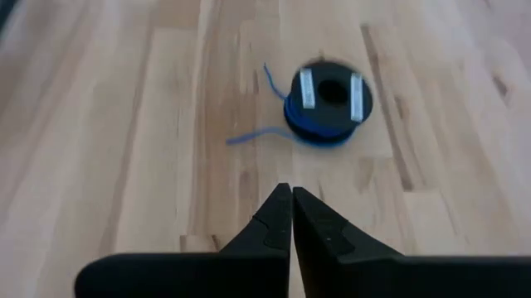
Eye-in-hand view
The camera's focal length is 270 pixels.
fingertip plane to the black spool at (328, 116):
10.4 cm
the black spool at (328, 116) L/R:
right
